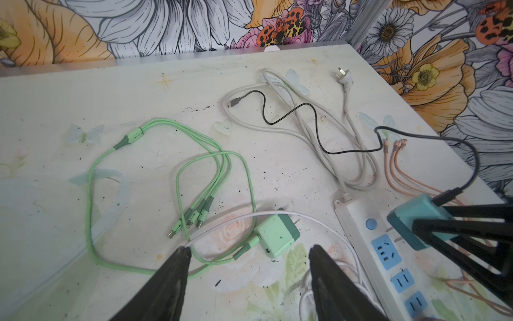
Swiping the white power strip toward the gripper: left or right, from the camera's view? left
If a cursor that belongs on the mint green charger sat on the white power strip instead, which way would it be off, left or right? right
